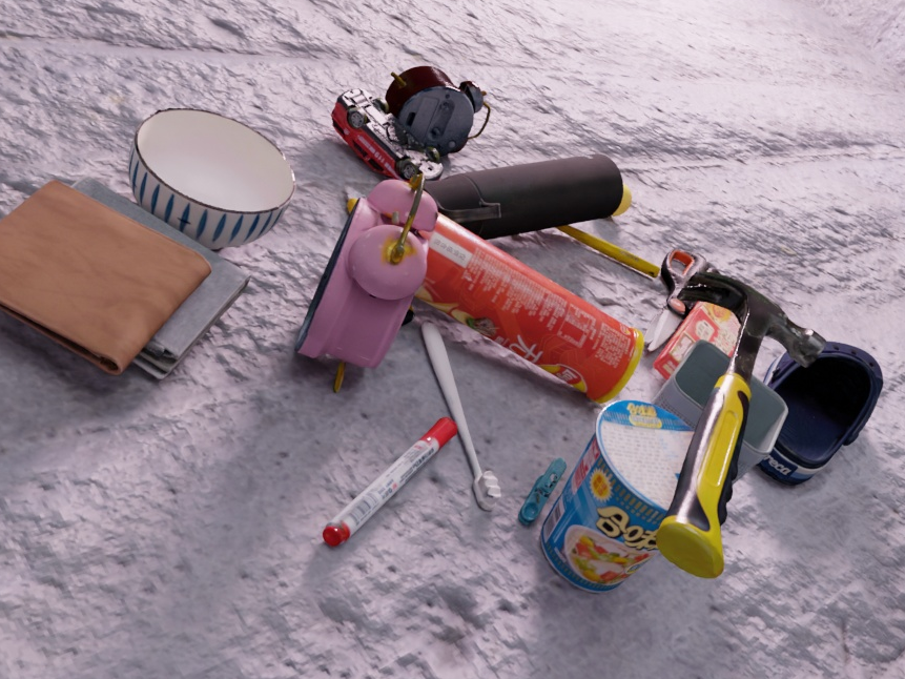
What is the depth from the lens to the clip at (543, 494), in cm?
69.3
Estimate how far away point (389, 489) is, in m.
0.631
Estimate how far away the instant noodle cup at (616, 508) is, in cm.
65.7
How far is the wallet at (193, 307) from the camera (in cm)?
63.1
